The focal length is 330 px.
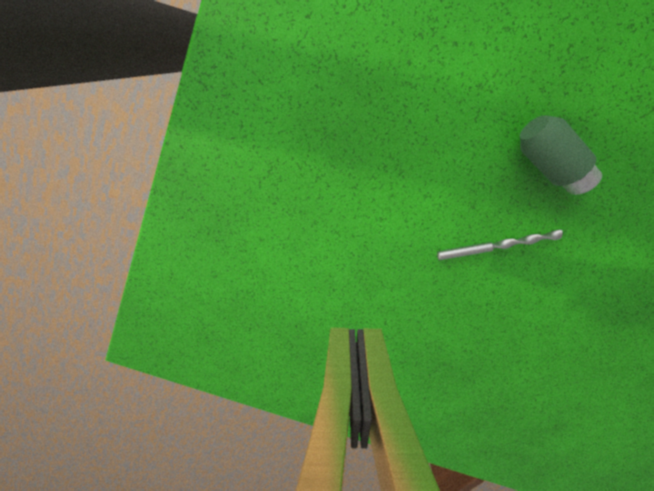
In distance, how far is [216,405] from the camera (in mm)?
1586

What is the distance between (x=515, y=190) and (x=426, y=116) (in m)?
0.07

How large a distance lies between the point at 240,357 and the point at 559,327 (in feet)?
0.82

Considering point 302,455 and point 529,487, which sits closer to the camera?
point 529,487

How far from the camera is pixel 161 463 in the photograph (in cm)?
185.9

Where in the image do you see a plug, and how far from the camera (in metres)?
(559, 154), 0.160 metres

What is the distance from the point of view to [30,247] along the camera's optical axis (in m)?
1.14

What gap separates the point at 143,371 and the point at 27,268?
51.31 inches

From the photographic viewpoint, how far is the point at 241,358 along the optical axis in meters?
0.27

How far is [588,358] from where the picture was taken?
26.4 centimetres

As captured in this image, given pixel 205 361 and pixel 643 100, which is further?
pixel 205 361

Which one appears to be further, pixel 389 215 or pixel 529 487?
pixel 529 487

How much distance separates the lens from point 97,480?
6.451 feet

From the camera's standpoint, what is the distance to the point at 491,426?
31.2 cm

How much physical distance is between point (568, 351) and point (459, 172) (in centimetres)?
18.7

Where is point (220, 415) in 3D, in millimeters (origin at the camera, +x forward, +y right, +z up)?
(1627, -533, -851)

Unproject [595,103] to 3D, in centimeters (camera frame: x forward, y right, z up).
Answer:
(16.8, 13.9, 7.3)

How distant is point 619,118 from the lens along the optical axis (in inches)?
6.77
